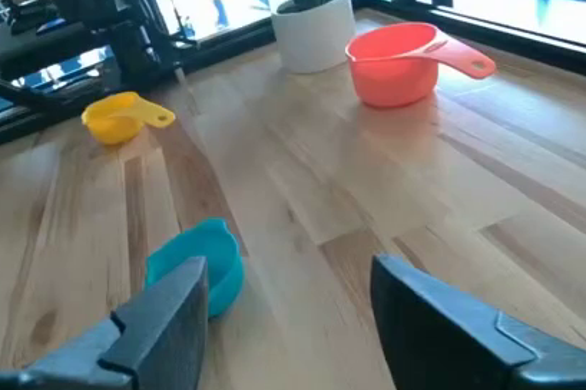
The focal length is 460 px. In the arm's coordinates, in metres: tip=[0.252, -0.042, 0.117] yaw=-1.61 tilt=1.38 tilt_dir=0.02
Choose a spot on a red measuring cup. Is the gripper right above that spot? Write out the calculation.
Red measuring cup: pixel (403, 70)
Spot straight below the gripper: below the image
Offset right in the image ~ 0.101 m
Offset up in the image ~ 0.322 m
Image right, in the arm's axes = (cos(yaw), sin(yaw)) = (cos(-1.61), sin(-1.61)) = (-0.039, -0.999)
Image up, in the arm's axes = (-sin(yaw), cos(yaw)) = (0.999, -0.039)
Move = offset right * image right + offset up * image up = 0.101 * (-0.039, -0.999) + 0.322 * (0.999, -0.039) = (0.318, -0.113) m
New position = tip + move = (0.252, -0.042) + (0.318, -0.113) = (0.570, -0.155) m
Distance to move = sqrt(0.318**2 + (-0.113)**2) = 0.337 m
Lined up (within 0.02 m)? 0.337 >= 0.02, so no
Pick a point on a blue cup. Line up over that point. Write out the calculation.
Blue cup: pixel (208, 241)
Spot straight below the gripper: below the image
Offset right in the image ~ -0.070 m
Offset up in the image ~ 0.158 m
Image right, in the arm's axes = (cos(yaw), sin(yaw)) = (cos(-1.61), sin(-1.61)) = (-0.039, -0.999)
Image up, in the arm's axes = (-sin(yaw), cos(yaw)) = (0.999, -0.039)
Move = offset right * image right + offset up * image up = -0.070 * (-0.039, -0.999) + 0.158 * (0.999, -0.039) = (0.161, 0.064) m
New position = tip + move = (0.252, -0.042) + (0.161, 0.064) = (0.413, 0.022) m
Distance to move = sqrt(0.161**2 + 0.064**2) = 0.173 m
Lined up before moving (within 0.02 m)? 0.173 >= 0.02, so no
